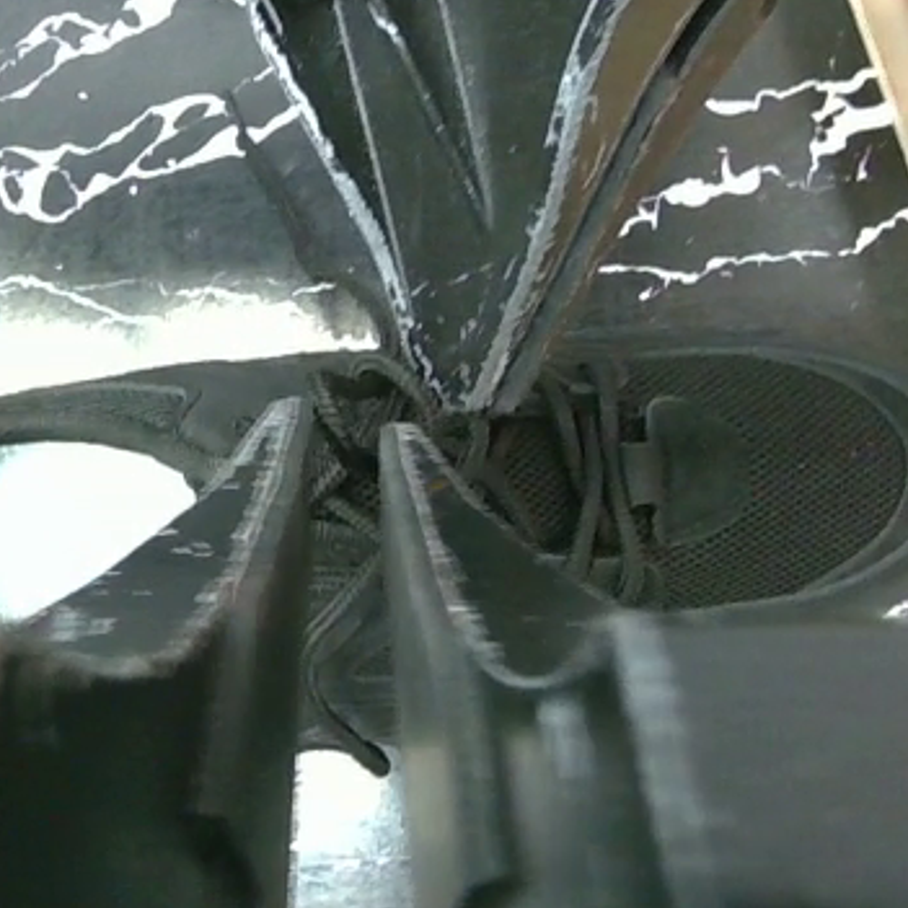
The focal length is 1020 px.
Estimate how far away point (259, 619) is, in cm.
8.0
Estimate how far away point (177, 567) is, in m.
0.090
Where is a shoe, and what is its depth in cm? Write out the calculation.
Pixel: (748, 482)
Opposite edges: (308, 355), (331, 747)
Apparent size = √((331 − 308)² + (747 − 355)²) = 393 px
Real size ≈ 8.8 cm
Depth = focal length × real size ÷ apparent size = 1020 × 8.8 ÷ 393 = 22.8 cm
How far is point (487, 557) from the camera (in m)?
0.093
